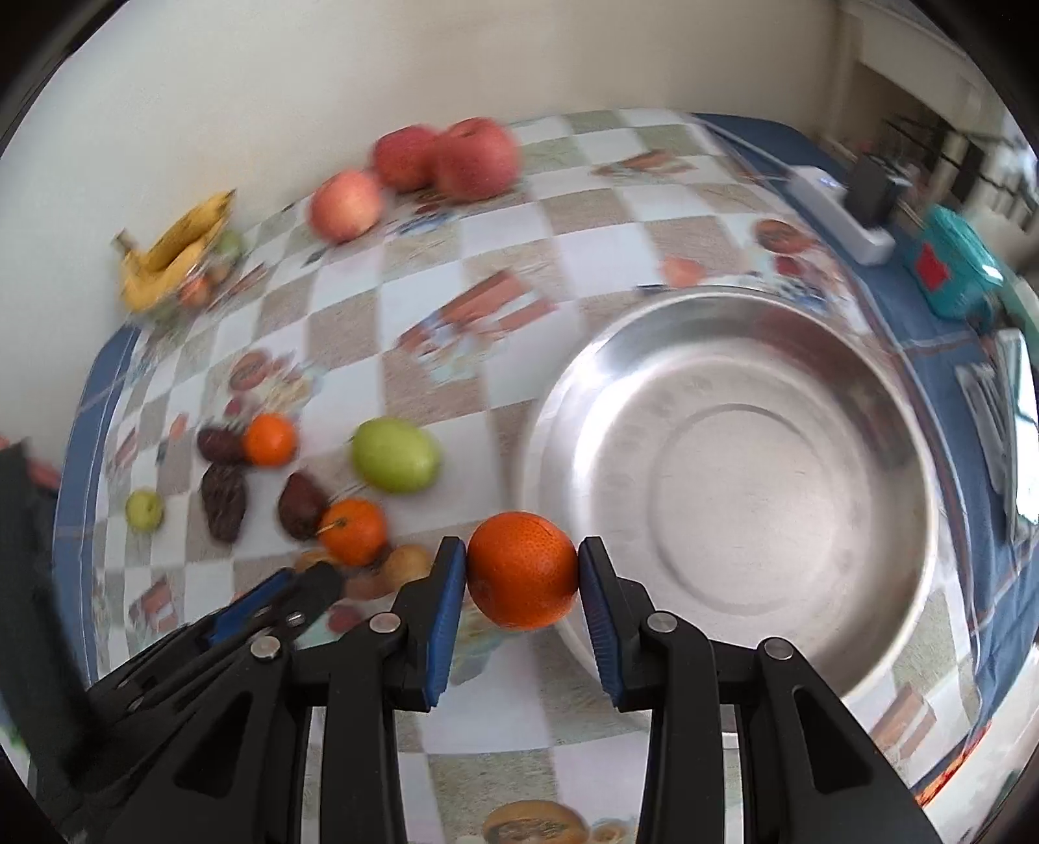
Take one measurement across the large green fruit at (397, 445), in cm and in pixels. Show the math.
Actual size ≈ 3.5 cm
Opposite edges: (383, 489), (406, 421)
Size in pixels = √((406 - 383)² + (489 - 421)²) = 72 px
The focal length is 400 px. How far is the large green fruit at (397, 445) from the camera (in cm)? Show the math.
Distance = focal length · actual size / size in pixels = 400 · 3.5 / 72 = 19.4 cm
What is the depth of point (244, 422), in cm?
24.8
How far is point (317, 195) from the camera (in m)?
0.27
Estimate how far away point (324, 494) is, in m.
0.20
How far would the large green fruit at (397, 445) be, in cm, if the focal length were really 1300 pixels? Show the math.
Distance = focal length · actual size / size in pixels = 1300 · 3.5 / 72 = 63.2 cm
